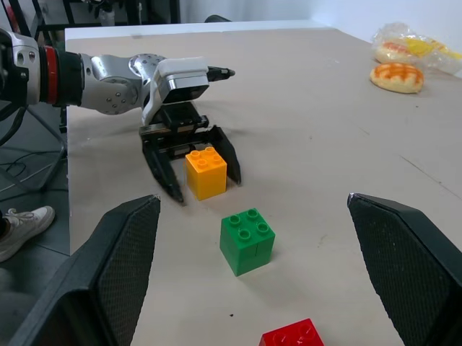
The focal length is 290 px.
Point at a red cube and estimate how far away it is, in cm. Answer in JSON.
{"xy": [300, 333], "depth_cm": 15.6}
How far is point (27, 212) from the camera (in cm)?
113.6
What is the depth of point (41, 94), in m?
0.280
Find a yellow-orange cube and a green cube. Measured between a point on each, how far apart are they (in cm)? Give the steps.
Yellow-orange cube: at (206, 167), depth ≈ 26.2 cm
Green cube: at (247, 236), depth ≈ 20.4 cm
Difference in the image plane ≈ 6.0 cm
Depth difference = 26.2 − 20.4 = 5.8 cm
Total distance = √(difference in the image plane² + depth difference²) = √(6.0² + 5.8²) = 8.3 cm
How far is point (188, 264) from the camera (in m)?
0.226
